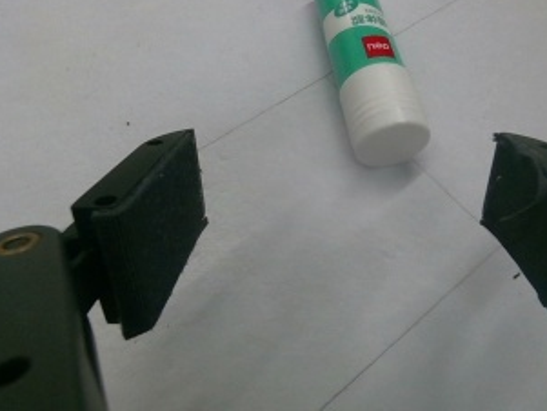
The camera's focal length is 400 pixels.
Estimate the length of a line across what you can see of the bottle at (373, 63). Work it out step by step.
Actual size ≈ 2.3 cm
Edges: (334, 74), (399, 56)
Size in pixels = sqrt((399 - 334)^2 + (74 - 56)^2) = 67 px
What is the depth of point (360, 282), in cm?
12.1
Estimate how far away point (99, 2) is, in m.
0.179
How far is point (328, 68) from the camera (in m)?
0.163
